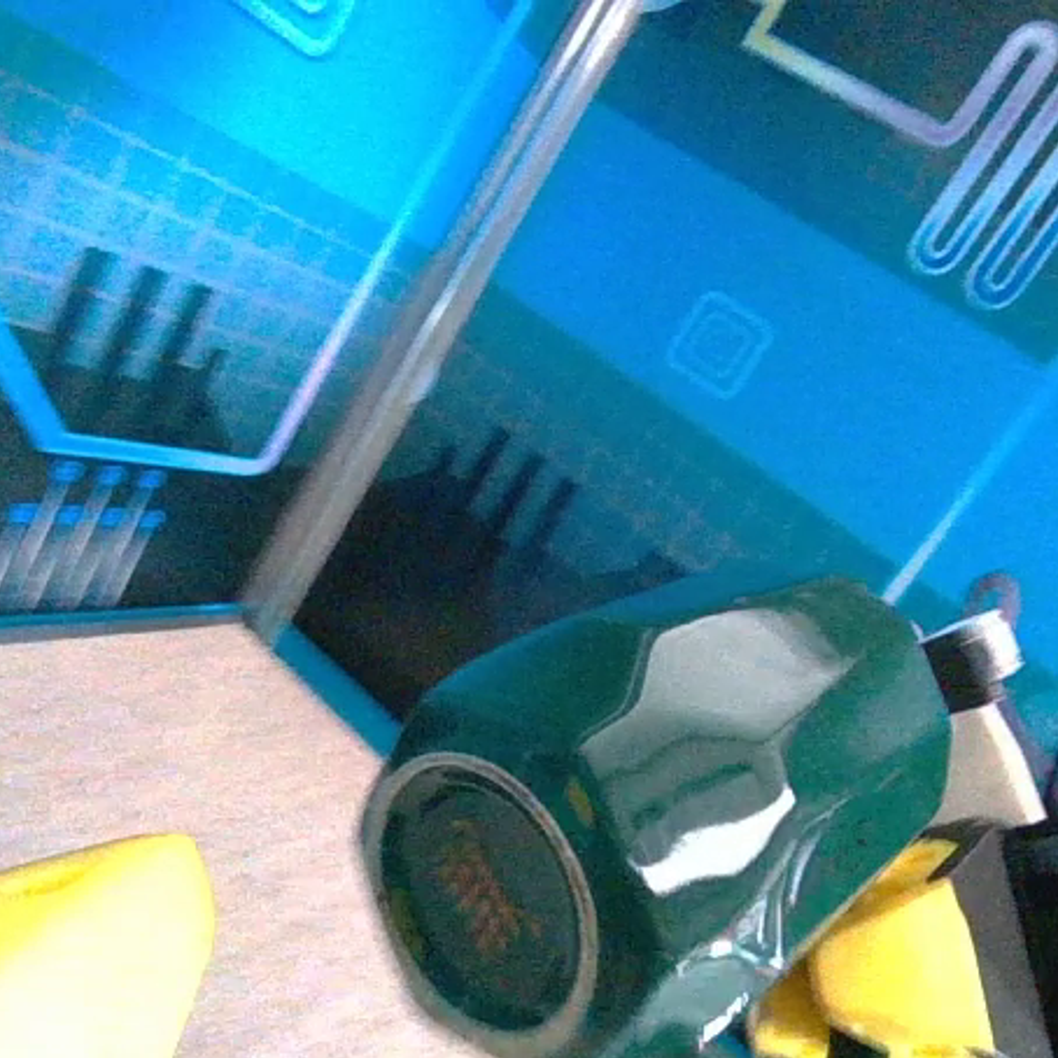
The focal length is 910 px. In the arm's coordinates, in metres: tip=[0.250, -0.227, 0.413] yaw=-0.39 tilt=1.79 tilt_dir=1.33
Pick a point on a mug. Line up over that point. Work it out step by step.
Mug: at (690, 816)
Spot straight below the gripper: below the image
Error right in the image ≈ 0.010 m
Error up in the image ≈ 0.036 m
Image right, in the arm's axes = (cos(yaw), sin(yaw)) = (cos(-0.39), sin(-0.39)) = (0.925, -0.380)
Image up, in the arm's axes = (-sin(yaw), cos(yaw)) = (0.380, 0.925)
Move = error right * image right + error up * image up = 0.010 * (0.925, -0.380) + 0.036 * (0.380, 0.925) = (0.023, 0.029) m
Goal = tip + move = (0.250, -0.227) + (0.023, 0.029) = (0.273, -0.198) m
Distance to move = sqrt(0.023^2 + 0.029^2) = 0.037 m
Lined up to begin with (within 0.02 m)? 0.037 >= 0.02, so no
